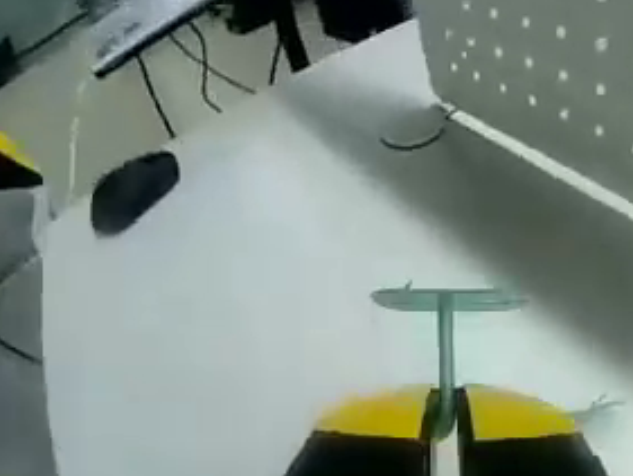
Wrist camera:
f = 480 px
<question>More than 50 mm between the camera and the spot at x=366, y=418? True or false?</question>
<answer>True.</answer>
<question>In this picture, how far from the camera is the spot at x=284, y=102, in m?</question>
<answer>About 0.473 m from the camera.</answer>
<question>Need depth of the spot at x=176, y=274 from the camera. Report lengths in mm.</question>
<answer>338 mm.</answer>
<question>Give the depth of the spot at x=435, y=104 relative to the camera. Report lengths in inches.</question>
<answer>Roughly 14.9 in.</answer>
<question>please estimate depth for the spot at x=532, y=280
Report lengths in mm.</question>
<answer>The camera is 230 mm from the spot at x=532, y=280.</answer>
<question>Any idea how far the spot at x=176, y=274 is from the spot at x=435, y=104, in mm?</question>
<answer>The distance is about 248 mm.</answer>
